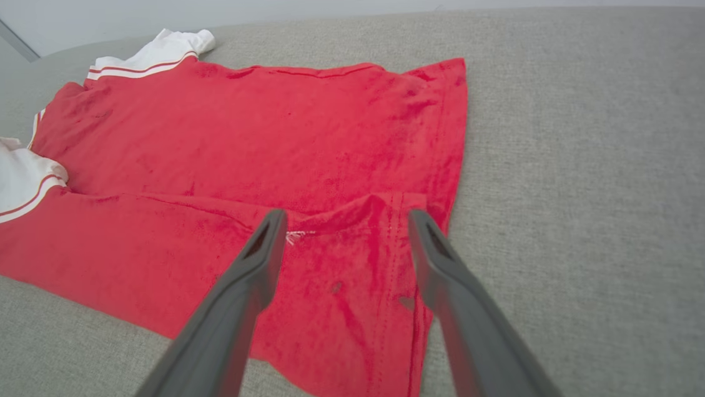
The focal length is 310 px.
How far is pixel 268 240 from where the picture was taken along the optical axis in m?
0.089

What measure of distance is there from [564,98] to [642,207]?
0.090 metres

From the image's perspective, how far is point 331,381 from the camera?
143 mm

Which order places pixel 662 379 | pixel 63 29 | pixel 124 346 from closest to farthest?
1. pixel 662 379
2. pixel 124 346
3. pixel 63 29

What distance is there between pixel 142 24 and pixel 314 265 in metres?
0.779

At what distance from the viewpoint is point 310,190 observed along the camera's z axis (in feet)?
0.668

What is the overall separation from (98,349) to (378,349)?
0.177m

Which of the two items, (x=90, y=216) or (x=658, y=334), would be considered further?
(x=90, y=216)

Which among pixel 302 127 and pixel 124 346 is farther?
pixel 302 127

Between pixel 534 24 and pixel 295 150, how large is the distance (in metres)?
0.249

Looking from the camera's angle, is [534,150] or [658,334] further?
[534,150]

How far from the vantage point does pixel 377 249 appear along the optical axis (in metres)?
0.167

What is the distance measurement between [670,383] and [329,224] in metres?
0.173

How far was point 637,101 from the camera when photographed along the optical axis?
204mm

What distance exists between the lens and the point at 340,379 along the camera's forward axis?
0.142 metres

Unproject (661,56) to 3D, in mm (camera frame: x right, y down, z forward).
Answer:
(238, -109, 227)

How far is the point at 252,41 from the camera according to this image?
0.353 meters

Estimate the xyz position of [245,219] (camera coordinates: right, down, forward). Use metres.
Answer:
(-0.069, 0.013, 0.195)

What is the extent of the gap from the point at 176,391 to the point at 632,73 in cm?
31.6

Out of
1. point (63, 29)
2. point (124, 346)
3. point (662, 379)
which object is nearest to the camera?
point (662, 379)

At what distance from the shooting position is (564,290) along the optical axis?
0.150 meters

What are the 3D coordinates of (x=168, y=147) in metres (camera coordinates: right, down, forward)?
(-0.160, -0.045, 0.258)

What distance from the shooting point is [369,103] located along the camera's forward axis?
0.233 metres
